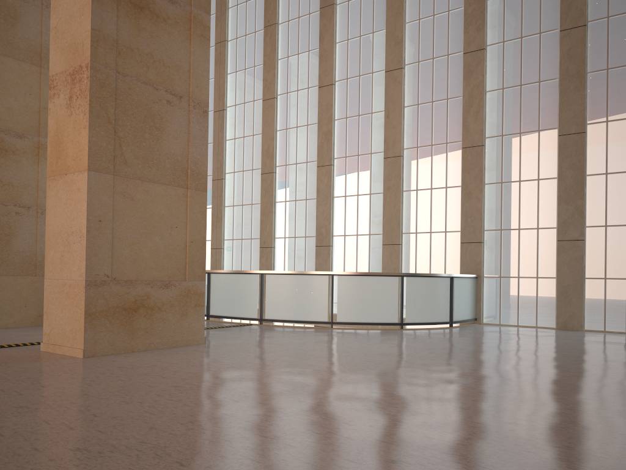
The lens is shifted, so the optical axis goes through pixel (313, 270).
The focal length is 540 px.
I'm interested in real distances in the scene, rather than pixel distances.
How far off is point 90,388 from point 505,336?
11.7 m

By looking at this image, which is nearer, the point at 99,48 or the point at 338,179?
the point at 99,48

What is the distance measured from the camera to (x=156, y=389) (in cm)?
748

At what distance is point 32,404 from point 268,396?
285 centimetres

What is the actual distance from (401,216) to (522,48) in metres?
7.27

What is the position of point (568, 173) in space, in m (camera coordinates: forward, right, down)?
(17.84, 8.42, -3.20)

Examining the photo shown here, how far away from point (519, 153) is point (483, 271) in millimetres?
4307

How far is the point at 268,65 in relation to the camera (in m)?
25.6

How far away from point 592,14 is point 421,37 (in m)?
6.06

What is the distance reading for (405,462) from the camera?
469 cm

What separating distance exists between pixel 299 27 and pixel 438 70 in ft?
24.8

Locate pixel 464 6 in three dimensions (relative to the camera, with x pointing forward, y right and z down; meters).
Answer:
(20.03, 5.62, -9.77)

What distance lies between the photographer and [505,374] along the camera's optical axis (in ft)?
30.1

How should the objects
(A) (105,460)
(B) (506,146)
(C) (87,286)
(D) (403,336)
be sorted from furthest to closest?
(B) (506,146)
(D) (403,336)
(C) (87,286)
(A) (105,460)

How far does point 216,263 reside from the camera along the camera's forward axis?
27.4 metres

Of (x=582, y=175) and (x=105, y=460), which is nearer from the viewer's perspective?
(x=105, y=460)

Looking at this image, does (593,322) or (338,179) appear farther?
(338,179)

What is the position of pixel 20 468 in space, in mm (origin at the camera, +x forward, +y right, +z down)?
(4380, -2368, 1601)

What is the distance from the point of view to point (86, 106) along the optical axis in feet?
33.6

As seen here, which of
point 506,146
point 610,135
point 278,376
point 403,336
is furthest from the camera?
point 506,146

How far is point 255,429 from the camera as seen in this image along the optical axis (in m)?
5.60

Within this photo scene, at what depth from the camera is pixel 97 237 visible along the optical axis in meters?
10.3

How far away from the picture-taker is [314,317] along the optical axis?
1694 centimetres
